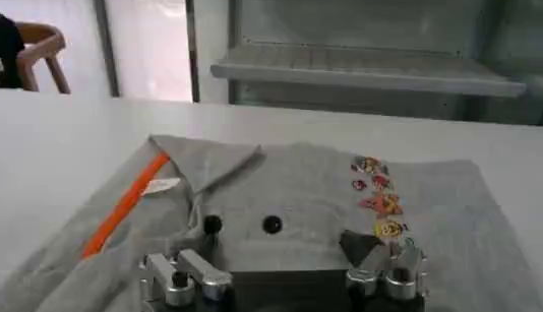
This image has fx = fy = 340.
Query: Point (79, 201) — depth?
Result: The camera is separated from point (79, 201) by 27.7 cm.
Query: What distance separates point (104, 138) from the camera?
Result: The estimated depth of point (104, 138) from the camera is 38.9 cm.
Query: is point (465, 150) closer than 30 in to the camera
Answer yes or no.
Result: yes
